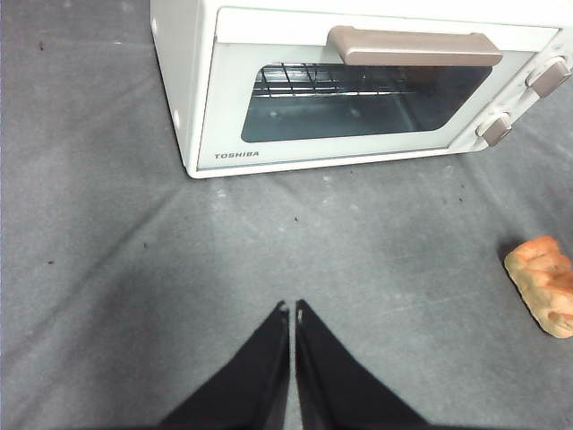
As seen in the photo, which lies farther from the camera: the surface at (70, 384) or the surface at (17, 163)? surface at (17, 163)
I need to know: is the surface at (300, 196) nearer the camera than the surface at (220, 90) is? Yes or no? no
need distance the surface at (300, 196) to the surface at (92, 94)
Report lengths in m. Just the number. 0.233
